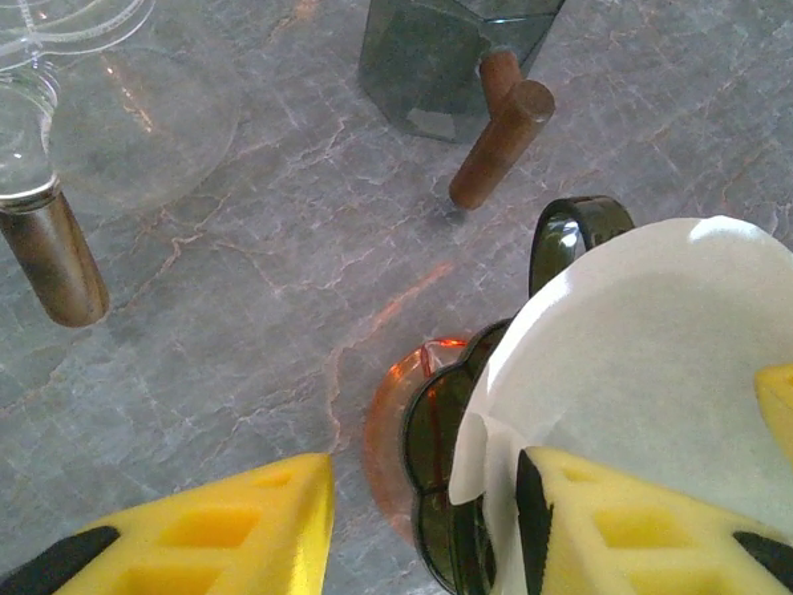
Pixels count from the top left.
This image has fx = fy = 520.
From the fingertips, the distance to the wooden handle seen at 526,108 comes to 151 mm.
